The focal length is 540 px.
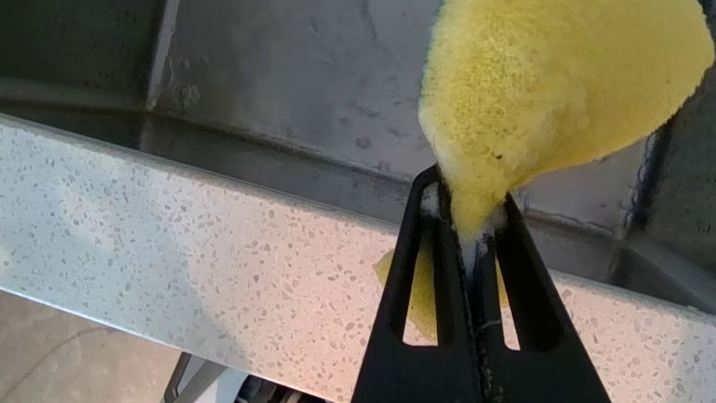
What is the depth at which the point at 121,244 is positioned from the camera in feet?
1.075

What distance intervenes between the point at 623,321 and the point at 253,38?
0.420 m

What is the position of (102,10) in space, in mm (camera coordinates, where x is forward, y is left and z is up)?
(479, 217, 164)

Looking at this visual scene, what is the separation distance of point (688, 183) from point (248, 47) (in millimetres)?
407

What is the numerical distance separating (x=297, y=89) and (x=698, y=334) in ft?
1.293

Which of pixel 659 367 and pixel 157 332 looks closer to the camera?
pixel 659 367

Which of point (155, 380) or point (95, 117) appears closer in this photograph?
point (95, 117)

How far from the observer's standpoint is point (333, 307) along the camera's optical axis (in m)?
0.300

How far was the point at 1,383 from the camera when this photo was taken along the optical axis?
4.846ft

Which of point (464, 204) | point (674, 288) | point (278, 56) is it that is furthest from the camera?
point (278, 56)

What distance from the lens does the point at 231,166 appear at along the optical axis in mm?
368

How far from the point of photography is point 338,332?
0.300 m

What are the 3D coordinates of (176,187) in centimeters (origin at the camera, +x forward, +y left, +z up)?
(31.7, 10.3, 0.8)

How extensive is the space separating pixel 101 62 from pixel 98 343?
1.121 meters

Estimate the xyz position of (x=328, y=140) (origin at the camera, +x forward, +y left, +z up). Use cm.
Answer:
(51.7, 2.7, 5.8)

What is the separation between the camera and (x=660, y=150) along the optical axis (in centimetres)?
44.3

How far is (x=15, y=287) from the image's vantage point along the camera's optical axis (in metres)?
0.344

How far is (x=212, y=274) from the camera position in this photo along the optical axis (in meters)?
0.316

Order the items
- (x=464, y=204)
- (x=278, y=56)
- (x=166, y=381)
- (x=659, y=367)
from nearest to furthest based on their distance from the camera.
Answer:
(x=464, y=204), (x=659, y=367), (x=278, y=56), (x=166, y=381)

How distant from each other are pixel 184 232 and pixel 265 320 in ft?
0.227

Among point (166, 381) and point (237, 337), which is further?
point (166, 381)

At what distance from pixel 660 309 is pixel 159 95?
487 millimetres

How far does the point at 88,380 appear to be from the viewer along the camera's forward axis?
141.9 centimetres
